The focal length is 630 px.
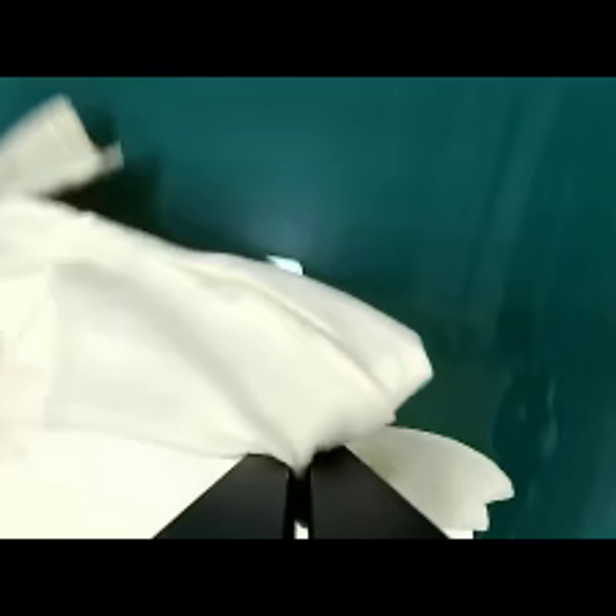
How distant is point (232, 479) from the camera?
12.7cm

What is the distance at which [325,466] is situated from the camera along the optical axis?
13.4 centimetres

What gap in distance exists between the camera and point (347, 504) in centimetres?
11.5

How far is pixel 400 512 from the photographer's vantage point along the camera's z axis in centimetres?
11.1

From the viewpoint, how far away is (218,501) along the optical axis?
0.384ft

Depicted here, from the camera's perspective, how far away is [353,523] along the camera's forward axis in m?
0.108

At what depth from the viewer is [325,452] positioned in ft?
0.462

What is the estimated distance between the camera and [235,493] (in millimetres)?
121

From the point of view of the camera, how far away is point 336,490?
0.121 metres
